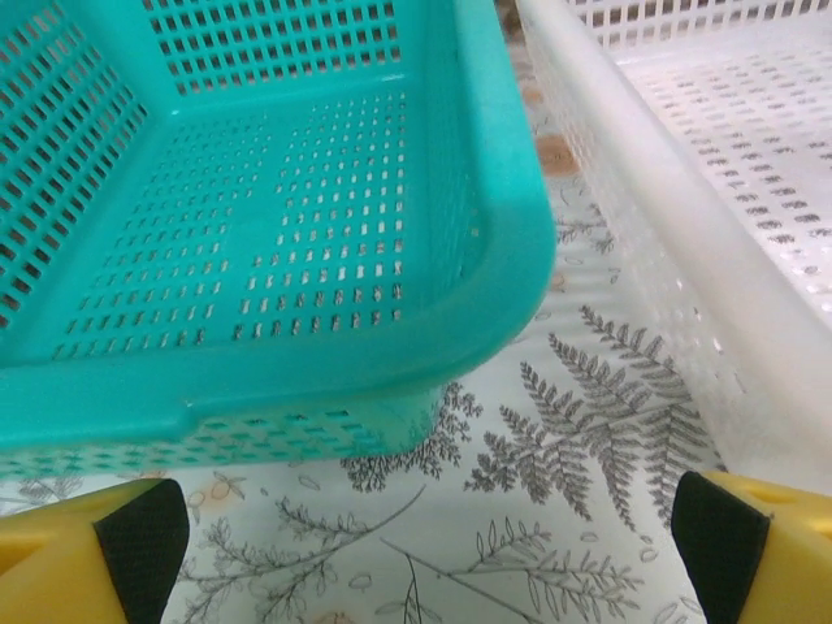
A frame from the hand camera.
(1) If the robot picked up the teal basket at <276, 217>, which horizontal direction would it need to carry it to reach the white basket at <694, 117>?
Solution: Right.
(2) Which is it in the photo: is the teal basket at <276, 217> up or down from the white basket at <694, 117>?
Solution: Down.
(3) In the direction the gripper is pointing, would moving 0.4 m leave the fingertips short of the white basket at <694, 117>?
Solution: Nope.
